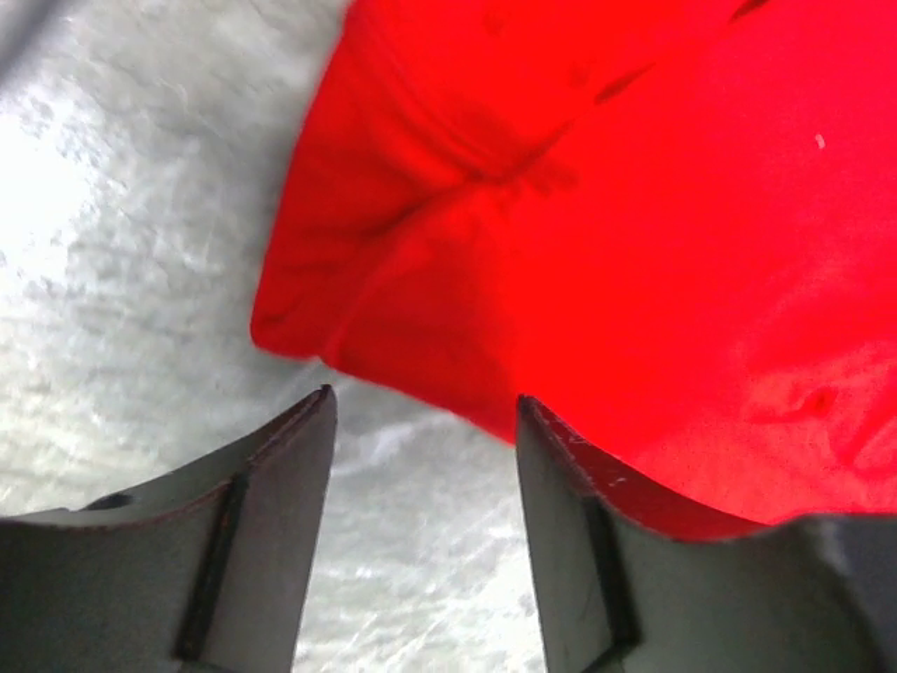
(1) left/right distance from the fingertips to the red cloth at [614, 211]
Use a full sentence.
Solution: For the fingers to line up with the red cloth at [614, 211], the hand should shift 5.4 centimetres to the right.
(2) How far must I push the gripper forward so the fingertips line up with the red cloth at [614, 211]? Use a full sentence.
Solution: The forward distance from the fingertips along the gripper's pointing direction to the red cloth at [614, 211] is 4.9 centimetres.
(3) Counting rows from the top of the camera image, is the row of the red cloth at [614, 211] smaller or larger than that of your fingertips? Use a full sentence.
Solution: The row number is smaller for the red cloth at [614, 211].
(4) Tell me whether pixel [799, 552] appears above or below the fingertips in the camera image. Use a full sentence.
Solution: In the camera image, pixel [799, 552] is below the fingertips.
